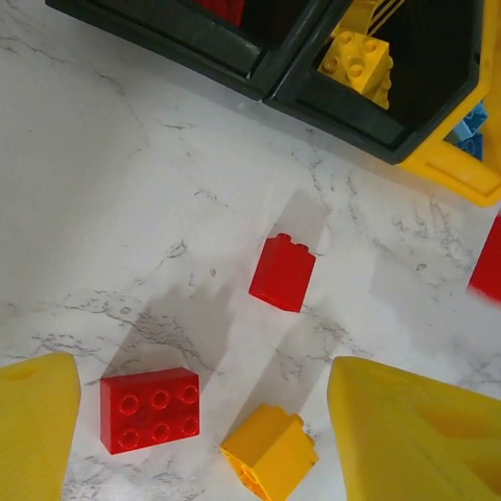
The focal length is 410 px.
Question: If a caption for this image read 'the yellow lego at column 269, row 451 is on the right, the flat red lego at column 150, row 408 is on the left', would the caption contain an error?
A. yes B. no
Answer: B

Question: Which way would a fan aimed from the flat red lego at column 150, row 408 at the yellow lego at column 269, row 451 push the air, left or right as seen by the camera?
A. left B. right
Answer: B

